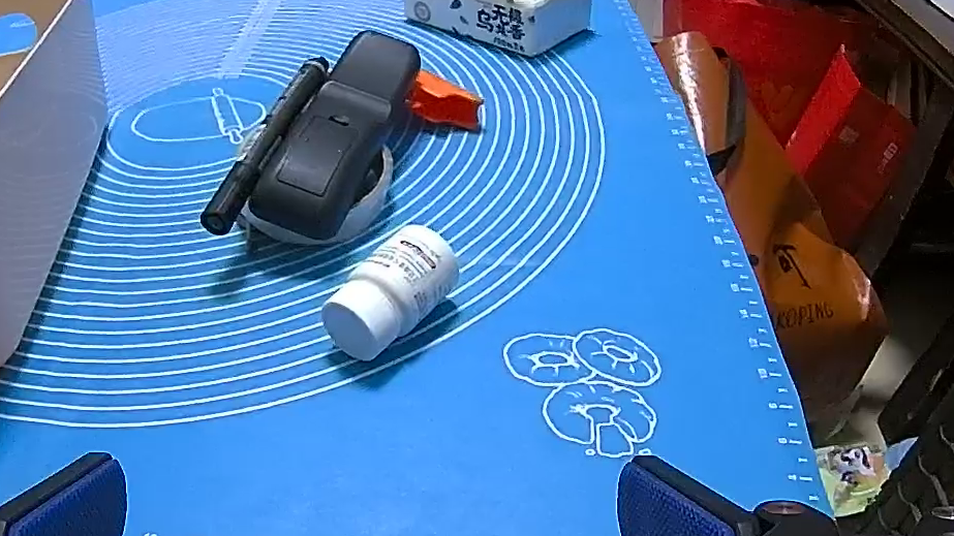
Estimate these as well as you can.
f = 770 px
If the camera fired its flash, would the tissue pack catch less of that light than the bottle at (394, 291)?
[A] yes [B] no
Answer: [A] yes
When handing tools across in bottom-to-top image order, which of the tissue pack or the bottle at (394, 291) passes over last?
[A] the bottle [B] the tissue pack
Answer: [B] the tissue pack
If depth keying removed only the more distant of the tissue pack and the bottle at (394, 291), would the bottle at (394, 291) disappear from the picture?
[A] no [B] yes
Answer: [A] no
